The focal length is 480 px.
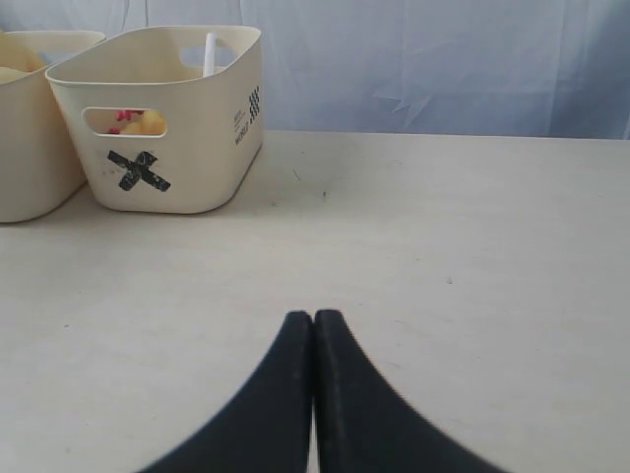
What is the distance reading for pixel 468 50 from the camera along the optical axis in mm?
707

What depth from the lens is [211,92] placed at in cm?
44.7

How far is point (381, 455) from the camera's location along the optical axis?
0.201ft

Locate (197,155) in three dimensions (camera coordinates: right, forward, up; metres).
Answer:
(-0.112, 0.470, 0.059)

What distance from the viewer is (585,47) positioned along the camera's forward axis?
26.80 inches

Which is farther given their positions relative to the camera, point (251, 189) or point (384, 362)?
point (251, 189)

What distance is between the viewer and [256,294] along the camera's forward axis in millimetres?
401

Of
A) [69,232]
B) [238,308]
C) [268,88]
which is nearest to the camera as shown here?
[238,308]

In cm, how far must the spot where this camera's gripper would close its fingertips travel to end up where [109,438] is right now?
23.7

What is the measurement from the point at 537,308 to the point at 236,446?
0.365 m

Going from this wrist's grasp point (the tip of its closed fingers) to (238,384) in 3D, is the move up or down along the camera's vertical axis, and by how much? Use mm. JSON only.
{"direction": "down", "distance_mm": 81}

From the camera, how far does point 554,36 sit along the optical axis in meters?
0.680

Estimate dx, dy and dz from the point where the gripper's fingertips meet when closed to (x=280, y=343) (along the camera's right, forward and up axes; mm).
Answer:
(-6, -22, 6)

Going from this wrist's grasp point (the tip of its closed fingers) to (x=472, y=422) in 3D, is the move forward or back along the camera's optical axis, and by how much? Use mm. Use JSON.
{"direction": "forward", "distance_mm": 178}

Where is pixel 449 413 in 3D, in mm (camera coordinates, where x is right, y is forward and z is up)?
(84, 303, -122)

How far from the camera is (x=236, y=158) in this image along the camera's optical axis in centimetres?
52.6

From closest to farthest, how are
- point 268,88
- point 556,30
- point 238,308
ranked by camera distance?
point 238,308 < point 556,30 < point 268,88

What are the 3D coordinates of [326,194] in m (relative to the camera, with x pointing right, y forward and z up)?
(0.015, 0.537, 0.024)

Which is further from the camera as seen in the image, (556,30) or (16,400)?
(556,30)

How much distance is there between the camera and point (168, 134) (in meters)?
0.452

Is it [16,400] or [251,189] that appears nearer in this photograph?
[16,400]

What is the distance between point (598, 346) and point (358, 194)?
26.8 centimetres

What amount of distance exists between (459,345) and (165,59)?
515 mm

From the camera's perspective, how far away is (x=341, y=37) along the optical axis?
28.71 inches

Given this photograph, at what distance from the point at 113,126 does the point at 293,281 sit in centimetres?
24.2

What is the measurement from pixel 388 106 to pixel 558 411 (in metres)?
0.556

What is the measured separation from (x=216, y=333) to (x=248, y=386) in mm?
296
